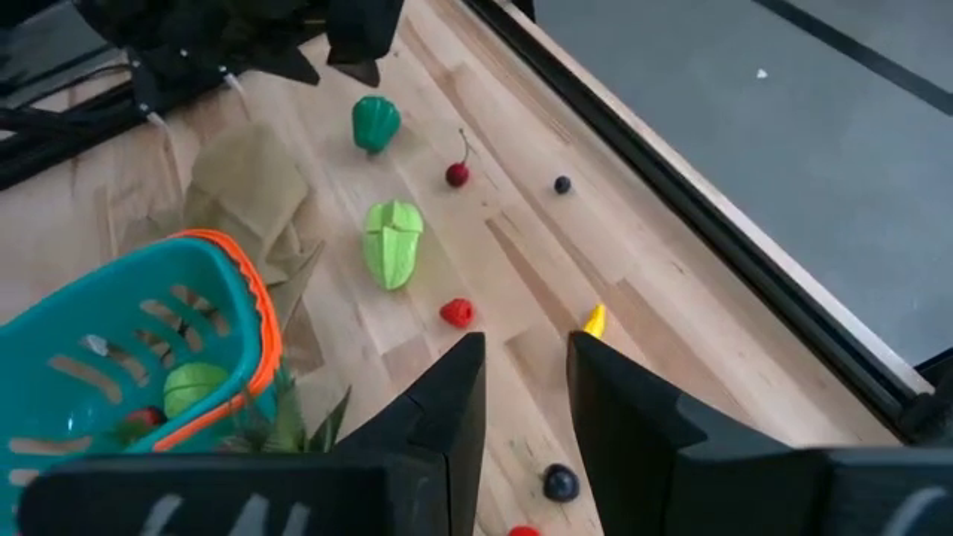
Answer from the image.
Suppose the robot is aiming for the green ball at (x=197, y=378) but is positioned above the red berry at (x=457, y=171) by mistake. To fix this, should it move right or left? left
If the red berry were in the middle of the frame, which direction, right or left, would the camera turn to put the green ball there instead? left
